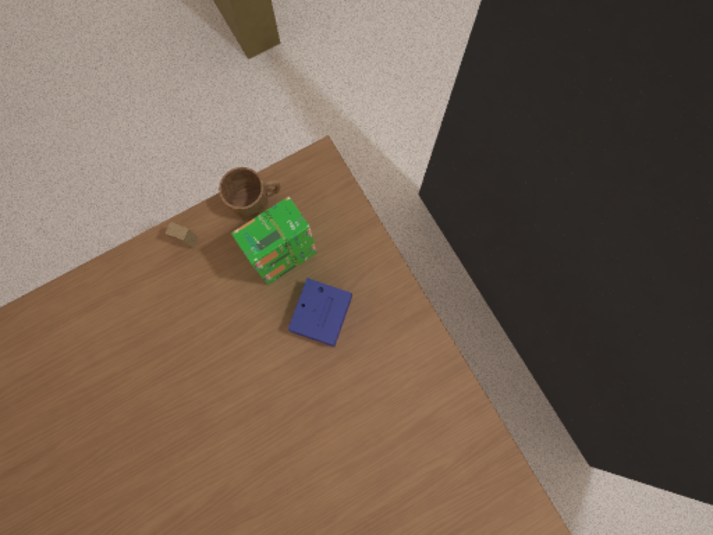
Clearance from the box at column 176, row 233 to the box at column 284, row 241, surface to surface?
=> 4.3 inches
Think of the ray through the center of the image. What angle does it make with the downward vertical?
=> 13 deg
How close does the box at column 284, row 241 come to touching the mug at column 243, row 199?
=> 2.2 inches
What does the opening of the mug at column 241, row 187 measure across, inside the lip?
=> 2.8 inches
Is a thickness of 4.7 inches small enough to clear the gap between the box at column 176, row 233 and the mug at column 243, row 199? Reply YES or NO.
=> NO
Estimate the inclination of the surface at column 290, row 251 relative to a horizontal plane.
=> 90 deg
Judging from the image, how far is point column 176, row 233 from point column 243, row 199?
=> 5.9 inches
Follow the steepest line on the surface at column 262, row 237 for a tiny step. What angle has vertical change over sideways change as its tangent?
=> 0 deg
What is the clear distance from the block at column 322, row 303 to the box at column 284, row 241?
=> 1.5 inches
